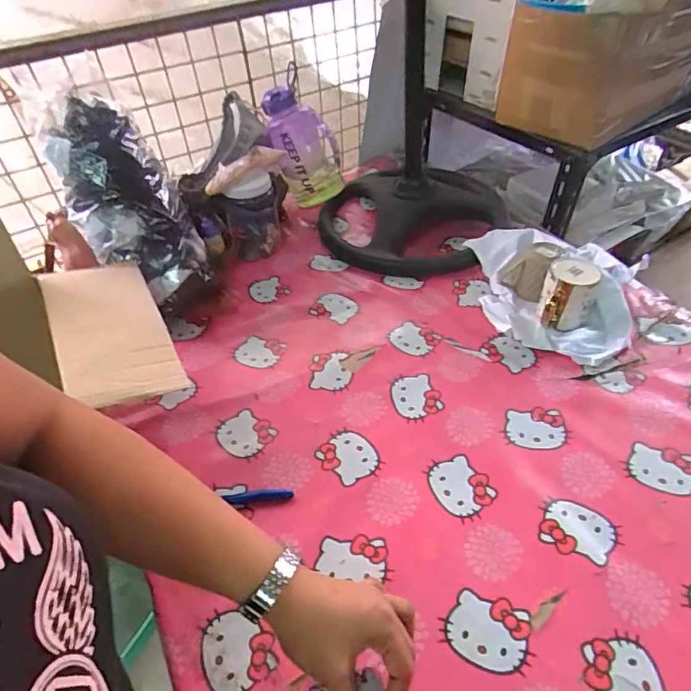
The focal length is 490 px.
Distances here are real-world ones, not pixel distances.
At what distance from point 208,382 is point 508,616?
20.58 inches

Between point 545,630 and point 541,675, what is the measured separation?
0.042 metres

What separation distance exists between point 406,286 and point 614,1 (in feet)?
1.884

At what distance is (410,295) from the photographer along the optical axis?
2.967 feet

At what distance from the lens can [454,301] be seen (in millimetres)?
884

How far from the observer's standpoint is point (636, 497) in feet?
1.978

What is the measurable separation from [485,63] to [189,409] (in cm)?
89.6

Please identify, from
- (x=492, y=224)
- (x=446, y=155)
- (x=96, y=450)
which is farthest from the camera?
(x=446, y=155)

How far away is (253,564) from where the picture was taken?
355 mm

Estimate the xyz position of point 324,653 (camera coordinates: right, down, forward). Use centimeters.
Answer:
(-1.5, 21.8, 34.7)

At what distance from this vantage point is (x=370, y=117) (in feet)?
4.161

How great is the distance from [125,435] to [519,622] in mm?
439

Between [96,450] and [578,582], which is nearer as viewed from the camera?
[96,450]

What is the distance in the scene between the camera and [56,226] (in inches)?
34.03

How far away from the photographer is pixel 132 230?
789mm

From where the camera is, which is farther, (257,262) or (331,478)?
(257,262)

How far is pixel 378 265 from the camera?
37.36 inches

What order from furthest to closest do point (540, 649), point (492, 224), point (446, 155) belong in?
point (446, 155) > point (492, 224) > point (540, 649)

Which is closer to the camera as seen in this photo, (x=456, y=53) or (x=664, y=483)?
(x=664, y=483)

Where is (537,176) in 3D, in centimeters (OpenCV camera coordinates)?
(49.2, -43.3, 125.7)

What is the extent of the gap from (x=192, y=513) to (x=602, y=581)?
0.452m

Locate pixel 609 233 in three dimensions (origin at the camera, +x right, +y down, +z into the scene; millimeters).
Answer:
(587, -249, 1091)

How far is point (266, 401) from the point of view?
2.440 ft
